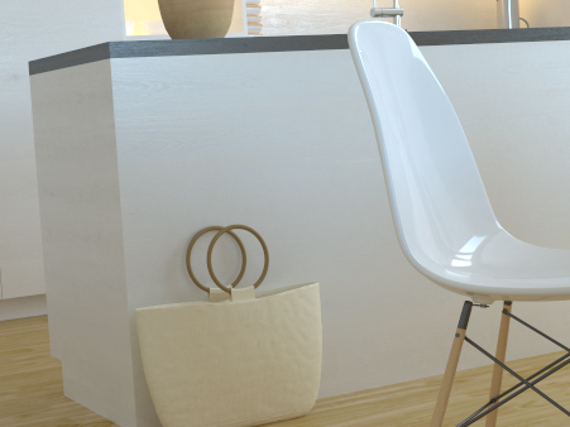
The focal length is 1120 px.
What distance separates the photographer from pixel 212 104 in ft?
9.07

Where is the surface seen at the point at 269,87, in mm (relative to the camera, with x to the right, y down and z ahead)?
(-40, -320, 2849)

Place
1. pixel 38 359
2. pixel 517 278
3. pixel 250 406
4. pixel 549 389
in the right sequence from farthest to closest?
pixel 38 359 > pixel 549 389 > pixel 250 406 > pixel 517 278

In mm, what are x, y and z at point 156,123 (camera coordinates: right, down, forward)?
(-312, -219, 2686)

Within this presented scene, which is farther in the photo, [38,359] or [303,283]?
[38,359]

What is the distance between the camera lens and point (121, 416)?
9.08ft

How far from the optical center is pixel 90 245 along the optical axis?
284 centimetres

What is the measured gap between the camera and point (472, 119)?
3.19 m

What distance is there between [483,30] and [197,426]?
1.39 m

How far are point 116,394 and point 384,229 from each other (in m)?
0.85

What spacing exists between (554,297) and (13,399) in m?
1.87

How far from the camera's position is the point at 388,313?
3074mm

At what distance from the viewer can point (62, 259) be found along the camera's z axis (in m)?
3.03

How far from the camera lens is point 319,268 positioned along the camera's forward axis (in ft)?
9.68

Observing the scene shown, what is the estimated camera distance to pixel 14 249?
4352 millimetres

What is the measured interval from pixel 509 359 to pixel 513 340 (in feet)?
0.18

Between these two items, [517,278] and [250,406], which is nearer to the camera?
[517,278]

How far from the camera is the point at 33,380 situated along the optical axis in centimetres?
333

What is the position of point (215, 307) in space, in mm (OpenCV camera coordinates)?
(-164, 221, 2631)

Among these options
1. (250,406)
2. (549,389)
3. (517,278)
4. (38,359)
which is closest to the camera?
(517,278)

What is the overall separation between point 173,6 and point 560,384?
1402mm

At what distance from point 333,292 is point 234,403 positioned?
18.2 inches

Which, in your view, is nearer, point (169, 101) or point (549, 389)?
point (169, 101)
